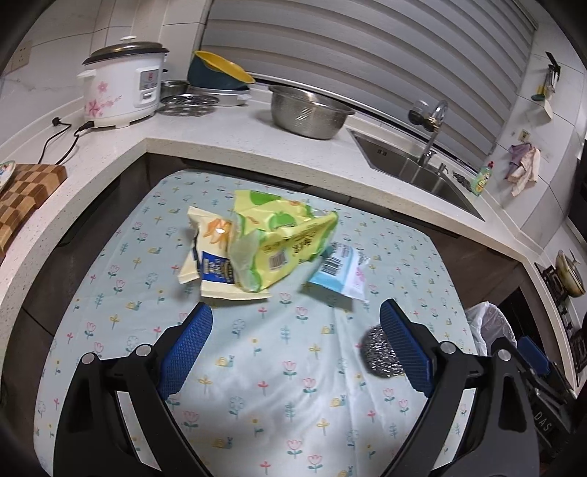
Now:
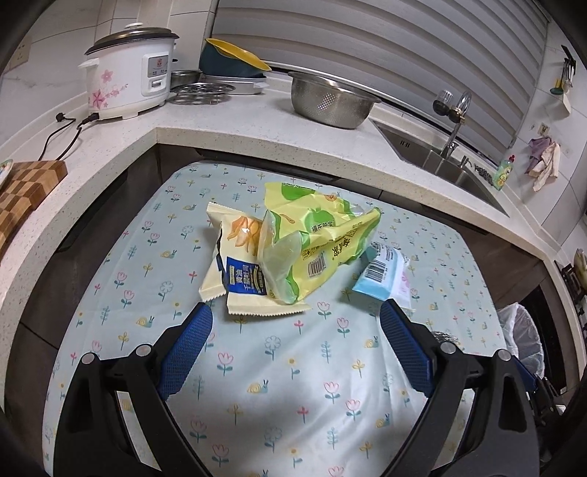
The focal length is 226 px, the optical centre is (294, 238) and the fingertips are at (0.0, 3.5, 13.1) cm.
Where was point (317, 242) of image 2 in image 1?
[273, 238]
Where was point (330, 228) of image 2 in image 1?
[287, 227]
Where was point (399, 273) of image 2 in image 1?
[354, 268]
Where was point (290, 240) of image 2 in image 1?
[250, 236]
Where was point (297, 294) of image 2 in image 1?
[260, 283]
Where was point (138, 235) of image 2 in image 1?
[129, 234]
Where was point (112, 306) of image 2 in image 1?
[105, 293]
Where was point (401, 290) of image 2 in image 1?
[355, 283]
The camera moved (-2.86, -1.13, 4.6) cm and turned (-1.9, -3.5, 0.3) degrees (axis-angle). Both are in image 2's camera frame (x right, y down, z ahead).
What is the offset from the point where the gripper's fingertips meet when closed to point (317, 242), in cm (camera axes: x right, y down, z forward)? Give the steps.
Match in image 1: (273, 238)
Lens distortion: small
Without the rotation = (273, 238) rotated by (1.9, 3.5, -0.3) degrees = (287, 231)
Parallax in x = 287 - 317 = -30 px
Pixels from centre = 287 - 294 = -7 px
Depth = (focal length · move right - pixels from centre · move ahead) / parallax = (226 · (-2.86) - (-7) · 4.6) / (-30) = (-646.36 - (-32.2)) / (-30) = -614.16 / (-30) = 20.5 cm
Right of the camera = (x - centre x) · depth / focal length = (317 - 294) · 20.5 / 226 = 2.1 cm
Down from the camera = (y - centre y) · depth / focal length = (242 - 238) · 20.5 / 226 = 0.4 cm
Offset = (right, down, depth) - fingertips = (2.1, 0.4, 20.5) - (0.0, 3.5, 13.1) = (2.1, -3.1, 7.4) cm
Between the fingers? no
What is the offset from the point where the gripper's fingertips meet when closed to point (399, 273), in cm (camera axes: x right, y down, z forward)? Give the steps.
Match in image 1: (354, 268)
Lens distortion: too large to triangulate
Estimated depth ≈ 25.5 cm
Right of the camera ≈ 13.0 cm
Down from the camera ≈ 4.4 cm
Offset = (right, down, depth) - fingertips = (13.0, 4.4, 25.5) - (0.0, 3.5, 13.1) = (13.0, 0.9, 12.4) cm
Between the fingers? no
